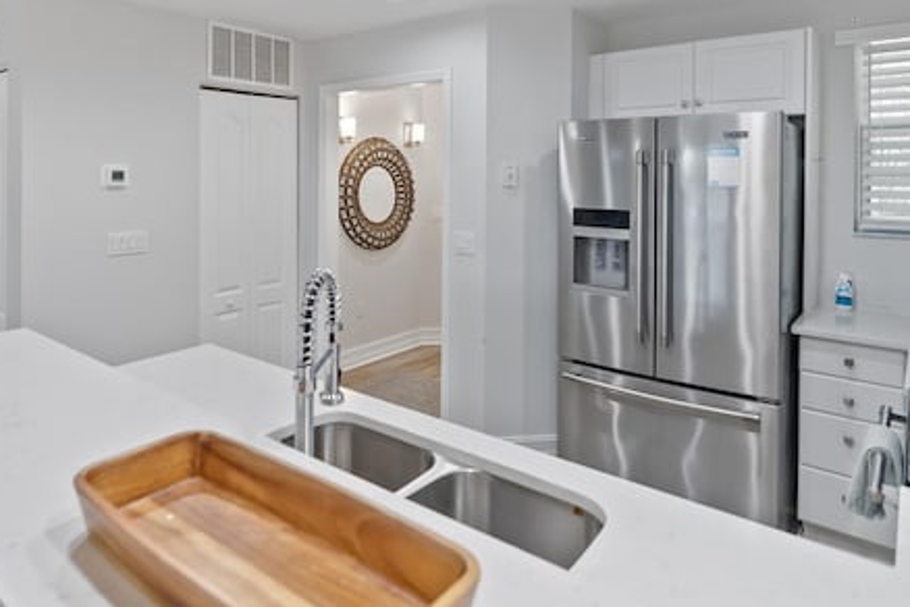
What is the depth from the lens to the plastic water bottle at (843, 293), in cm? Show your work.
Opposite edges: (844, 272), (844, 315)
Real span parallel to the image plane ≈ 19.1 cm
Apparent span = 315 - 272 = 43 px
Focal length ≈ 660 px
Depth = focal length * real span / apparent span = 660 * 19.1 / 43 = 293.2 cm
